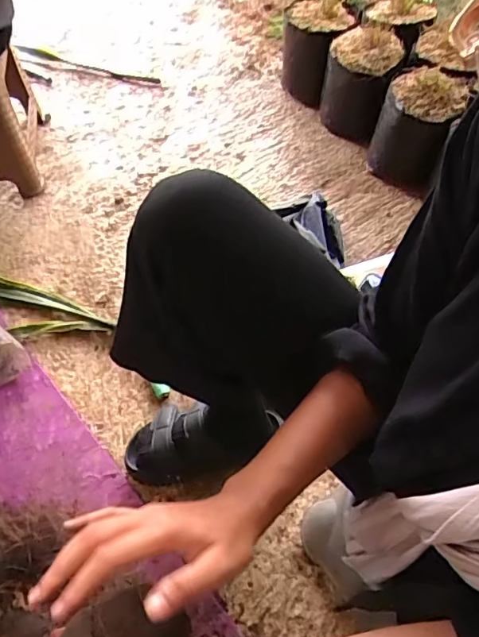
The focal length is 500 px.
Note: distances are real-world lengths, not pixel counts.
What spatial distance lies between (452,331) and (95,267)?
73.4 centimetres

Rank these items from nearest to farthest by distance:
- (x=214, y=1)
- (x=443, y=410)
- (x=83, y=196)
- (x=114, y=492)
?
(x=443, y=410)
(x=114, y=492)
(x=83, y=196)
(x=214, y=1)

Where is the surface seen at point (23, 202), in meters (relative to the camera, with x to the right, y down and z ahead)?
(-0.427, -0.230, 1.000)

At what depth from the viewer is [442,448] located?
1.094 ft

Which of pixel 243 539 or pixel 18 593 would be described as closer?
pixel 243 539

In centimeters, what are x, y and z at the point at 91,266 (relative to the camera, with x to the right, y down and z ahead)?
(-27.1, -9.5, 92.6)

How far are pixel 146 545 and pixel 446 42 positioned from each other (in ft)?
3.566

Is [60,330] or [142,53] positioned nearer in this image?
[60,330]

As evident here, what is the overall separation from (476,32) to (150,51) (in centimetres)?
73.5

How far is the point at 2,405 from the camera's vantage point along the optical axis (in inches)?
30.64

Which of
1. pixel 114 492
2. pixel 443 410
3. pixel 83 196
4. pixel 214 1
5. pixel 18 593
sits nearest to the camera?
pixel 443 410

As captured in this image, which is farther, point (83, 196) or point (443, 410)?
point (83, 196)

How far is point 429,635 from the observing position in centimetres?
35.2

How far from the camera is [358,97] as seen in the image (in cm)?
104.0

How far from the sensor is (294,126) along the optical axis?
1147mm

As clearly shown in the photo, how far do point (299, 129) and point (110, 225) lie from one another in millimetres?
479

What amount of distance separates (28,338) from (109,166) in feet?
1.409

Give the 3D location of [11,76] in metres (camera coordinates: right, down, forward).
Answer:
(-0.452, -0.479, 1.013)

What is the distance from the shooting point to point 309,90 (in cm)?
113.0

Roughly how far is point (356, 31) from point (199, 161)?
15.94 inches

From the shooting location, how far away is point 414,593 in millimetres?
444

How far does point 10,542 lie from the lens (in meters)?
0.641

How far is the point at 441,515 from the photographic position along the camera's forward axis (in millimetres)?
316
